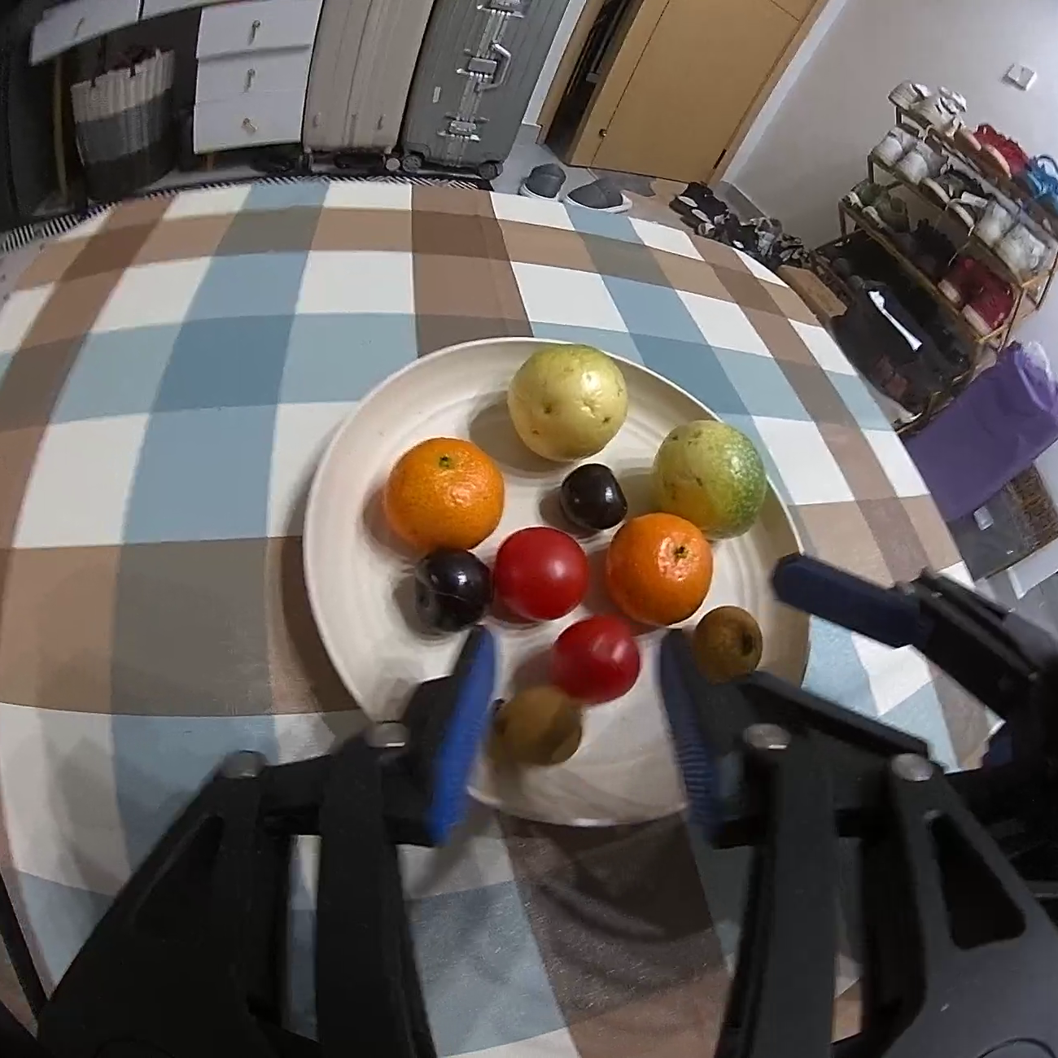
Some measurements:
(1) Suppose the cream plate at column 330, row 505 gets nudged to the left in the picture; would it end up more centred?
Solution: No
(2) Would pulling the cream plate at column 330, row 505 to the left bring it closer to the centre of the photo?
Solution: No
